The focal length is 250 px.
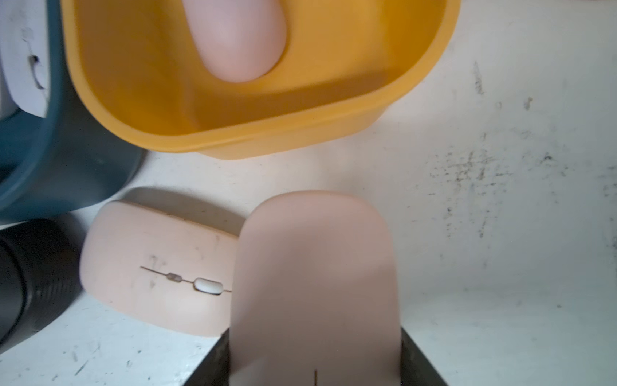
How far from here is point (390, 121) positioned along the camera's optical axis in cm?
15.8

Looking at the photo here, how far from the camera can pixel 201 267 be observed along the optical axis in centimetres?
13.6

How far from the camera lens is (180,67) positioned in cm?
16.6

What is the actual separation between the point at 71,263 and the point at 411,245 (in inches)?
8.29

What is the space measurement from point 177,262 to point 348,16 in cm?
17.8

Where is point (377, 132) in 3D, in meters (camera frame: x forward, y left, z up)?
(0.158, -0.045, 0.036)

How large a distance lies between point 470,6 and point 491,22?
0.02m

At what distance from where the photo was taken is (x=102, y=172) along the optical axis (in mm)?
140

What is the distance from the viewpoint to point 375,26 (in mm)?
161

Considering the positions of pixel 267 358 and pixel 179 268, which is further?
pixel 179 268

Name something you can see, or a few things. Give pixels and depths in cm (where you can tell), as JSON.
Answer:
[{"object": "yellow bin", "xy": [240, 145]}, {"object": "held pink mouse", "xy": [314, 264], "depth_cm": 7.9}, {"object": "binned mouse", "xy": [232, 30], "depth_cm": 14.1}]

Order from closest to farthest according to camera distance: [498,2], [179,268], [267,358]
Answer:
1. [267,358]
2. [179,268]
3. [498,2]

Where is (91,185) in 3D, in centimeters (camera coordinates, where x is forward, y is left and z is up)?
(13.9, 12.0, 0.4)

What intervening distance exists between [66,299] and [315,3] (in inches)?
9.35

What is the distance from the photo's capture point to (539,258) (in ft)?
0.46

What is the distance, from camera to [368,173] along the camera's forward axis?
156mm

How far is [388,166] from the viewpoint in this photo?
0.15 meters
